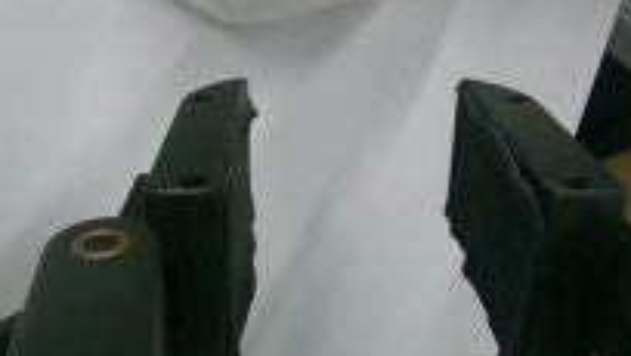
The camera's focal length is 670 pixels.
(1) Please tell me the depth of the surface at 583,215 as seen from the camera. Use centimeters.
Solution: 7.9 cm.
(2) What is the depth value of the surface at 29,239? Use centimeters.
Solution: 13.8 cm.
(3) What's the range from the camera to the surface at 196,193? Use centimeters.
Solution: 7.8 cm.
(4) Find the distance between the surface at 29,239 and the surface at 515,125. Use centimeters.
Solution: 9.9 cm.
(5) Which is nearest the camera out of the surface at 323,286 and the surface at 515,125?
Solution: The surface at 515,125.
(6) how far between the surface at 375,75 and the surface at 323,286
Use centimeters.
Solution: 6.1 cm.
